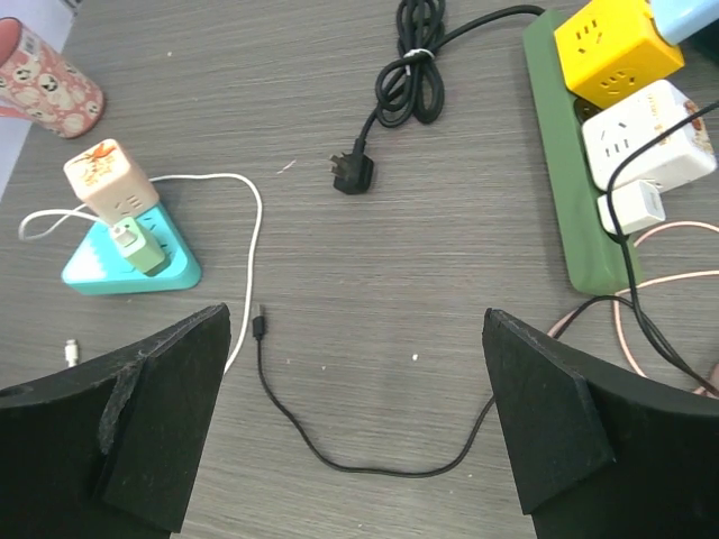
Prompt: What's the spatial distance between the yellow cube near 613,45 and the small white plug near 631,208 (metres)? No need to be exact.
Response: 0.12

Prompt: Find which of point 167,256 and the small white plug near 631,208 lies farther from the camera.
Response: point 167,256

Prompt: How far back from the lens is the dark green power strip near 563,168 (metres)? No need to be exact.
Response: 0.33

Prompt: what is distance of the yellow cube near 613,45 to the camera
(Unit: metres) No need to be exact.
Response: 0.31

Prompt: Estimate how far from the lens the white cube near 646,129 is. (Unit: metres) No need to be exact.
Response: 0.28

